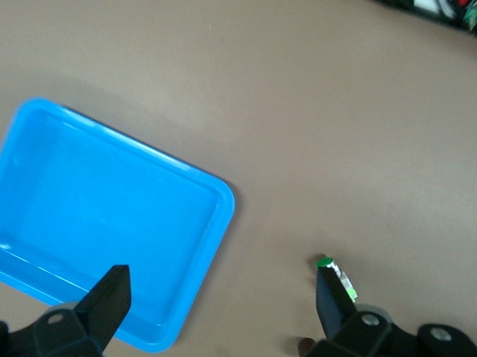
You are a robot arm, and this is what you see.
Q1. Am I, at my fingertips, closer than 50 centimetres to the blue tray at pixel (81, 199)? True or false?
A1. True.

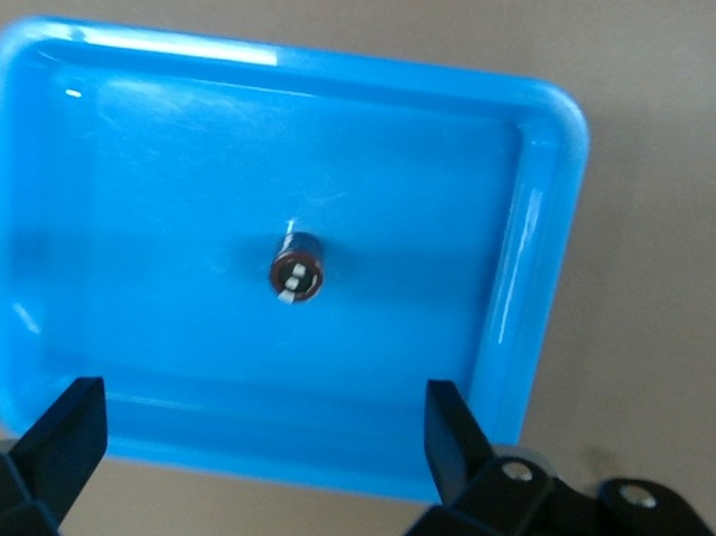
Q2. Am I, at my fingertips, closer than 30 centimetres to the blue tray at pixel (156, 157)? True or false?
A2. True.

